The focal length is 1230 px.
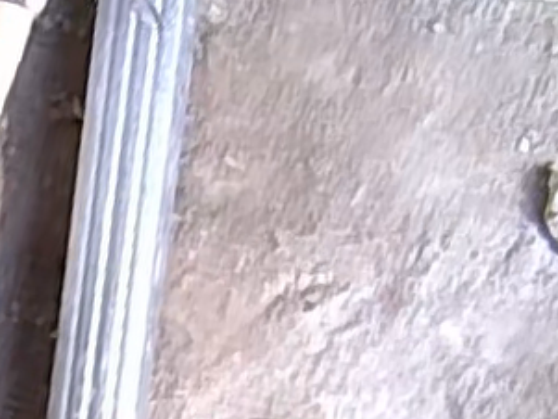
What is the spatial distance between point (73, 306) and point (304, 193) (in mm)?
94

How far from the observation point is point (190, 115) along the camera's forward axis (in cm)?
43.9

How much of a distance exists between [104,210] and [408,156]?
112 millimetres

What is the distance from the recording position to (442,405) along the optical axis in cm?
43.2

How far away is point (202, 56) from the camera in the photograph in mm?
444

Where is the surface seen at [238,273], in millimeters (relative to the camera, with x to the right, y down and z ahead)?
(-14, 23, 434)

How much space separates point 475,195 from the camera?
0.442 m

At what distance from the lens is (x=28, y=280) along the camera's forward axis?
0.434 metres

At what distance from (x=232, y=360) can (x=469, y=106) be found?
124 mm

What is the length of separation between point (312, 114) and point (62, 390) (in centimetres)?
13.3

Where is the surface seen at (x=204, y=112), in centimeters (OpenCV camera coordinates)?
(-2.7, -3.5, 44.1)

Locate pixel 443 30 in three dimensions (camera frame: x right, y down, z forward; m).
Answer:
(0.059, -0.064, 0.448)

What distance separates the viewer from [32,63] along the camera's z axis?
1.445 ft

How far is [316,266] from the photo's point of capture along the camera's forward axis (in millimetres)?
435

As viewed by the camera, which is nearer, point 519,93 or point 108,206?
point 108,206

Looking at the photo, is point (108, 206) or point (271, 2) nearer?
point (108, 206)

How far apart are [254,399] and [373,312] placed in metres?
0.052

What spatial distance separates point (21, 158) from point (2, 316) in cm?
5.6

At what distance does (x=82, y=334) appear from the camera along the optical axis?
15.68 inches

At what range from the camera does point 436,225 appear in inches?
17.34
